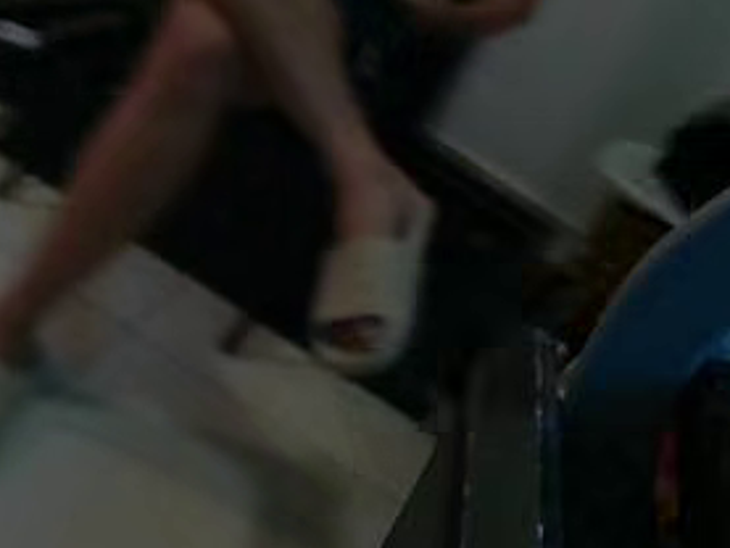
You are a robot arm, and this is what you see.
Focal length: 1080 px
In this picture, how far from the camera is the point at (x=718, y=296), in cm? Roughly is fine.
I'd estimate 9 cm.
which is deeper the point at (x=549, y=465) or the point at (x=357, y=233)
Looks like the point at (x=357, y=233).
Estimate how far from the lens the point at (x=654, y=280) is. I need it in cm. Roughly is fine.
Roughly 9 cm from the viewpoint.
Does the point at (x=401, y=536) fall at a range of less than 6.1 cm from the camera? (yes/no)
no
